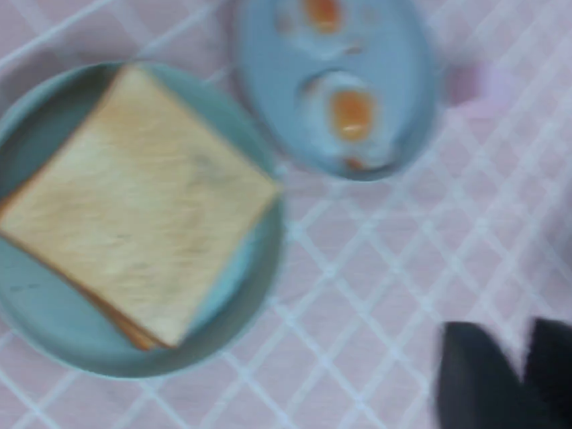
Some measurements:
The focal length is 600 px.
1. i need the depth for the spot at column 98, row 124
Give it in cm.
31.9cm
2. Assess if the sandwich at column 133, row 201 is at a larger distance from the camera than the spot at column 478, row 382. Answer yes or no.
yes
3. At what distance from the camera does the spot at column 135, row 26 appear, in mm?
388mm
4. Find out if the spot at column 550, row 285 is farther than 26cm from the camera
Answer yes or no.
yes
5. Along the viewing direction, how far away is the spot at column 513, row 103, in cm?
57.5cm
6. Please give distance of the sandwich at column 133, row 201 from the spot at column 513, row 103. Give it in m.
0.399m
